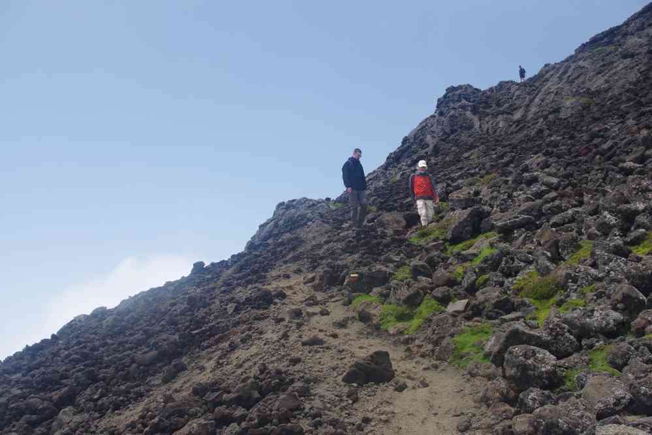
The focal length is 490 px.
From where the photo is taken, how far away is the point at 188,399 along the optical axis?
11.1 m

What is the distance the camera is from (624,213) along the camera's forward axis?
12.8 m

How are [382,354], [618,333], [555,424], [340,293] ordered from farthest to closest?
[340,293] → [382,354] → [618,333] → [555,424]

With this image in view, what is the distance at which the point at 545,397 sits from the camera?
7.97 metres

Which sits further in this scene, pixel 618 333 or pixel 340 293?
pixel 340 293

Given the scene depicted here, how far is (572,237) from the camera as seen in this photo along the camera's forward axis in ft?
43.0

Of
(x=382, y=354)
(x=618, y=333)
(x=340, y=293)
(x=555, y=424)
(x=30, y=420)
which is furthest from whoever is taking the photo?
(x=340, y=293)

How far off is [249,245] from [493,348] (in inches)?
1096

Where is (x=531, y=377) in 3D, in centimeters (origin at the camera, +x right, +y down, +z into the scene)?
(362, 281, 859)

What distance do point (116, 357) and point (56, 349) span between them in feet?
24.9

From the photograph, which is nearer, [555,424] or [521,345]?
[555,424]

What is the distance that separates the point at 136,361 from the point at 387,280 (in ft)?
29.3

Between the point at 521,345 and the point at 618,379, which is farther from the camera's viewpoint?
the point at 521,345

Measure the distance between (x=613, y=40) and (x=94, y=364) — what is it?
47.1 m

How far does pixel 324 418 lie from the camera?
9414 mm

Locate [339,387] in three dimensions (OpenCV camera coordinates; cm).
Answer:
(30, 372, 1067)

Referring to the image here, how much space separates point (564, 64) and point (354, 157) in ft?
101

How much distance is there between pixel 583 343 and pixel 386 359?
415 cm

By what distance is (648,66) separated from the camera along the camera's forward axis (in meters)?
32.2

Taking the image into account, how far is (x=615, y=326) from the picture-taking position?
9.07 metres

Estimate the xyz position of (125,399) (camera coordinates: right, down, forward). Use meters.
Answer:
(-5.64, 5.11, 13.72)

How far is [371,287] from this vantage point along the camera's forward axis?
57.5 feet

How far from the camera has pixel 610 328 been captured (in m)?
9.11
